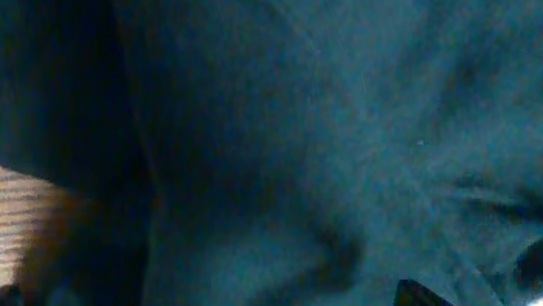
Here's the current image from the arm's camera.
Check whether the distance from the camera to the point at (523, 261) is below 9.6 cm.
No
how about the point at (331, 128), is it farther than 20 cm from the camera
No
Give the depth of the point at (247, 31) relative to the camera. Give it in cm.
8.9
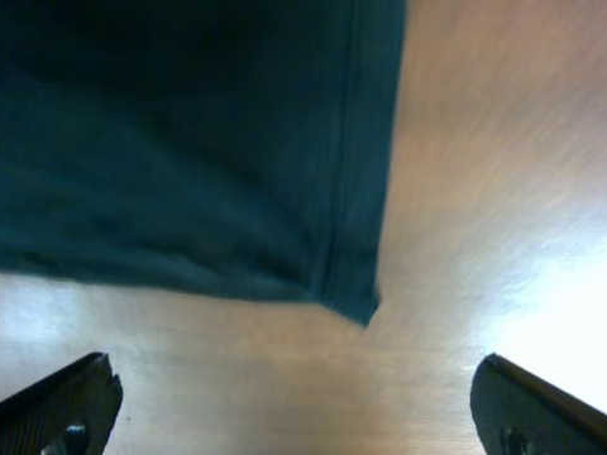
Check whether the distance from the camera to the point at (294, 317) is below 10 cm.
No
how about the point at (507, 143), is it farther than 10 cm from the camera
Yes
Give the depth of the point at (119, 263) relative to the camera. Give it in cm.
23.6
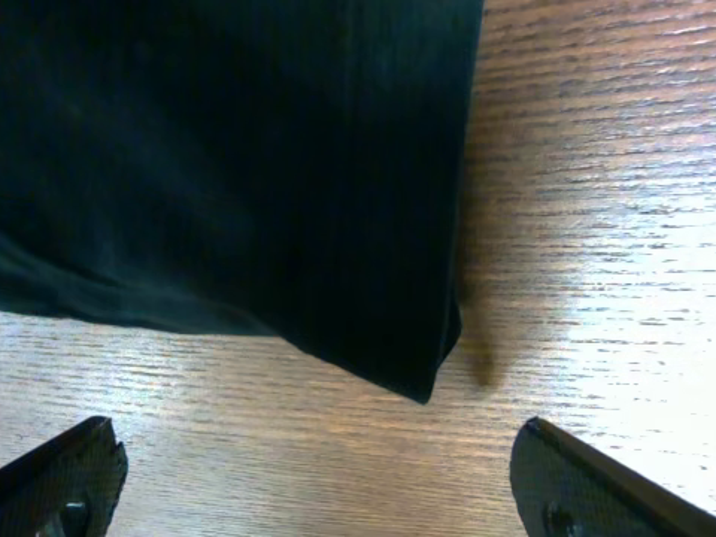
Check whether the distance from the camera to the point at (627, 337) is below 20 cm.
Yes
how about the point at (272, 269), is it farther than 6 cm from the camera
Yes
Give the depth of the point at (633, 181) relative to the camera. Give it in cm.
9.0
